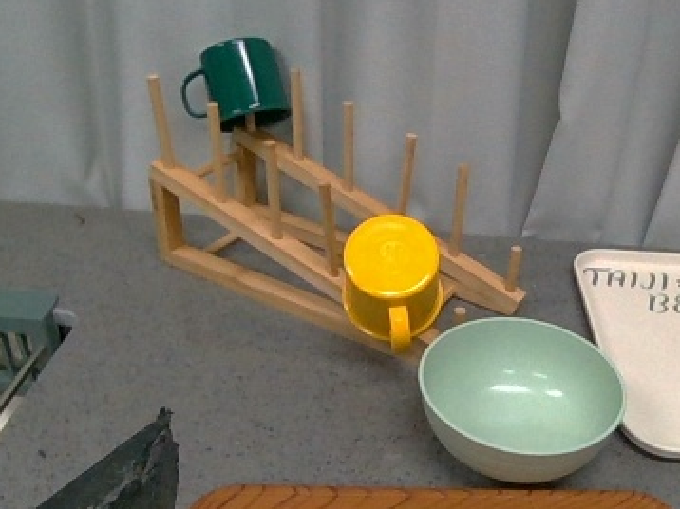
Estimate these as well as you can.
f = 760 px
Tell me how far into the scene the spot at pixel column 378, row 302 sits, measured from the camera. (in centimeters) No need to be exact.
I'd estimate 53 centimeters.
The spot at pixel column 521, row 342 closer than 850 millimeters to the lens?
Yes.
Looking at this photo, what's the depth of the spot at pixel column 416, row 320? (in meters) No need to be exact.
Roughly 0.55 meters.
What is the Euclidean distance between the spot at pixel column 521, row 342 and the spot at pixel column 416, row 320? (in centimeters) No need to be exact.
8 centimeters
